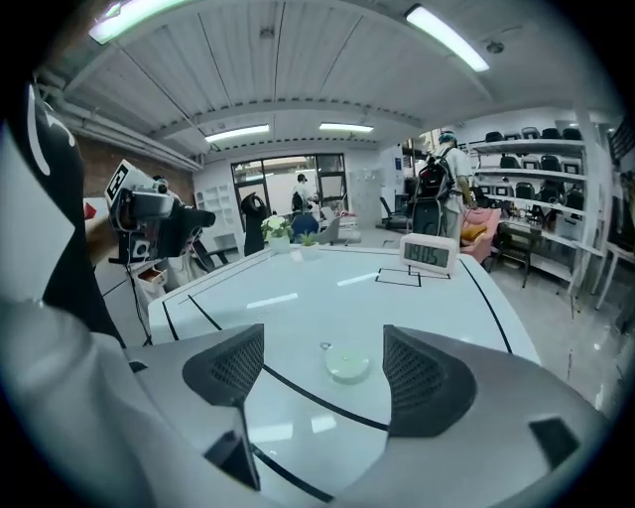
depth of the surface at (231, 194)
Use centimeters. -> 370.3 cm
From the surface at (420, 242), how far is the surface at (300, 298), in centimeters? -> 30.7 cm
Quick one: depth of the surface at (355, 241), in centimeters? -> 207.6 cm
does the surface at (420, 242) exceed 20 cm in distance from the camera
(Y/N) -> Y
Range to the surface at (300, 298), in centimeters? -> 30.0 cm
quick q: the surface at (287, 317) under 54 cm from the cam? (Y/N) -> Y
